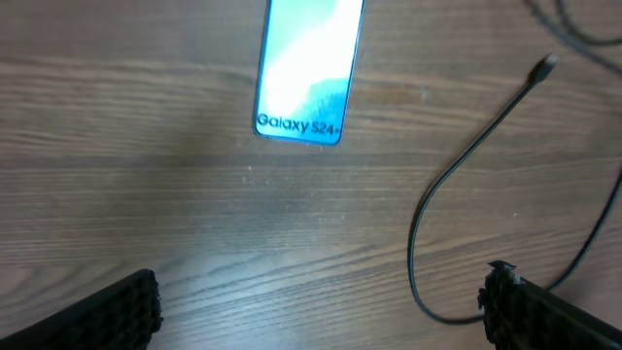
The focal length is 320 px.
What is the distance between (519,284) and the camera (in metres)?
0.082

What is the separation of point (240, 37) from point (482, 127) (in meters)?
0.240

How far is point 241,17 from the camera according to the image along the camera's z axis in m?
0.244

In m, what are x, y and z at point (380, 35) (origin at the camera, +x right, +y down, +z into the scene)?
(0.058, -0.119, 0.268)

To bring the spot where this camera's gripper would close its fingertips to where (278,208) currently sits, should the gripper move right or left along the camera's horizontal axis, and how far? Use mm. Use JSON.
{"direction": "left", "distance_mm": 29}

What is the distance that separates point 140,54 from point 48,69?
0.064m

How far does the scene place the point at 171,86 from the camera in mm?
245

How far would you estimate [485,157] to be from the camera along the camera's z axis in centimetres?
31.7

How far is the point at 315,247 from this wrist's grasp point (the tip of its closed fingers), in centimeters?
20.9

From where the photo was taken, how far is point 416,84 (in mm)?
285

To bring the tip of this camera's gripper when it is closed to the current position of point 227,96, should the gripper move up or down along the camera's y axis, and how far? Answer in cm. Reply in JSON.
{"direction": "up", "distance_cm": 9.7}

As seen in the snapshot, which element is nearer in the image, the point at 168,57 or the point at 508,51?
the point at 168,57

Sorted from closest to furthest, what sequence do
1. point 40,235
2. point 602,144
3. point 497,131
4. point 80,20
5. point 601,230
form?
point 80,20 → point 40,235 → point 497,131 → point 602,144 → point 601,230

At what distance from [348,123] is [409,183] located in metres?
0.086

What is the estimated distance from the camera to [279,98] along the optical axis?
0.839 feet

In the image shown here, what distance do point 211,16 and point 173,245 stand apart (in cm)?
19.1

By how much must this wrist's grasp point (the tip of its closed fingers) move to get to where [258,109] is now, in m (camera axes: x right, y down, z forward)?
(-0.043, -0.087, 0.160)

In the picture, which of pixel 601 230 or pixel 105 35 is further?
pixel 601 230

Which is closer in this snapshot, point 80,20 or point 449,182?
point 80,20

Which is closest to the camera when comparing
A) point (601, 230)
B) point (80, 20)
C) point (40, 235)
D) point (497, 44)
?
point (80, 20)

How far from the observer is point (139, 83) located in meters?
0.240

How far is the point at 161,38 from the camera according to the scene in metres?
0.236

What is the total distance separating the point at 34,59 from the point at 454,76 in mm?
336

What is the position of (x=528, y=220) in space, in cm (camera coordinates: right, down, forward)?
(23.9, 4.9, 34.6)

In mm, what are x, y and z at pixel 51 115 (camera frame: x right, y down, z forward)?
(-194, -45, 233)

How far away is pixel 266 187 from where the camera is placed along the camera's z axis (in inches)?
10.97

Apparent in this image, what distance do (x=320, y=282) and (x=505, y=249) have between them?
21.3 centimetres
